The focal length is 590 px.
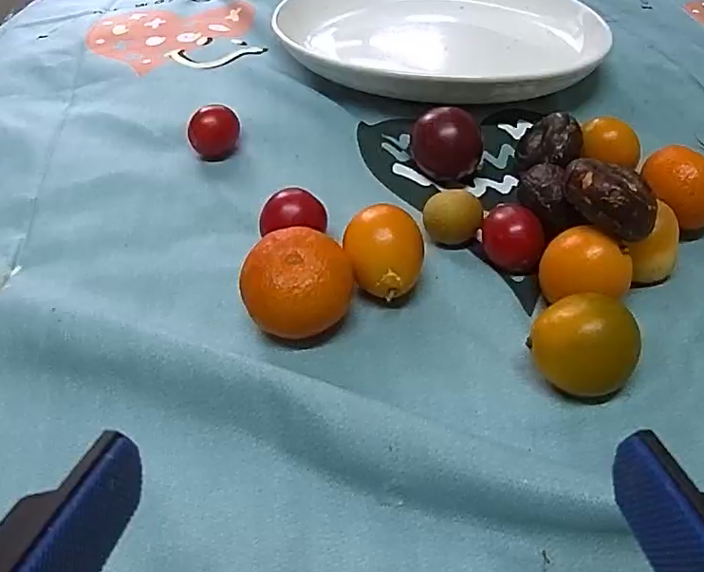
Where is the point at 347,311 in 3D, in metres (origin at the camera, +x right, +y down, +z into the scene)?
(-0.002, 0.011, 0.243)

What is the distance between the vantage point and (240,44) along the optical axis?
44.8 cm

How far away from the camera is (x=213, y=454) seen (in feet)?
0.639

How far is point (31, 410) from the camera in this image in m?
0.209

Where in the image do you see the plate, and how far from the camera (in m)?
(441, 31), 0.439 m

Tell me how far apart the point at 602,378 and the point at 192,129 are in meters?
0.253

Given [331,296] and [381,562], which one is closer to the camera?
[381,562]

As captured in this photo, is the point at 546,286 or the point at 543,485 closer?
the point at 543,485

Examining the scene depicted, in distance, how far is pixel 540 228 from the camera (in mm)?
245

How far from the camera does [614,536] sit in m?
0.157

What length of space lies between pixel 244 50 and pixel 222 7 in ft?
0.376

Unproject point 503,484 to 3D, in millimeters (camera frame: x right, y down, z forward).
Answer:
(46, 61, 168)

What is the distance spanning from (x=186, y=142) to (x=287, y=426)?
21.4 centimetres

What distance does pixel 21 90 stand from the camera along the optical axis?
397 millimetres

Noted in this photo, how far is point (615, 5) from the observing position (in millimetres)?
499

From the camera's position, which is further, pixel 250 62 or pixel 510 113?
pixel 250 62

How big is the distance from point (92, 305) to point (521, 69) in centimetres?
32.2

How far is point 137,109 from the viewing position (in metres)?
0.369
